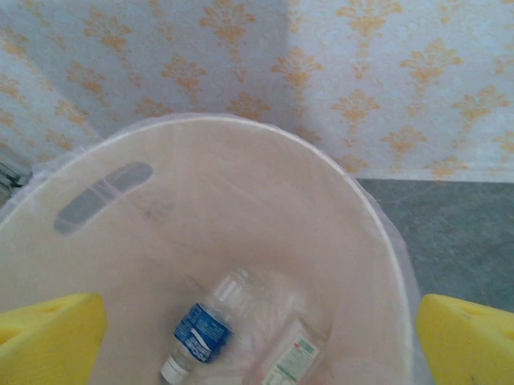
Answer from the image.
If the robot visits the blue-labelled bottle at pixel (201, 330) first and then the white-labelled bottle at pixel (291, 362), which way does it travel between them, left or right?
(A) right
(B) left
(A)

Is pulling the white-labelled bottle at pixel (291, 362) to the right in the photo a way to move it away from the blue-labelled bottle at pixel (201, 330)?
(A) no
(B) yes
(B)

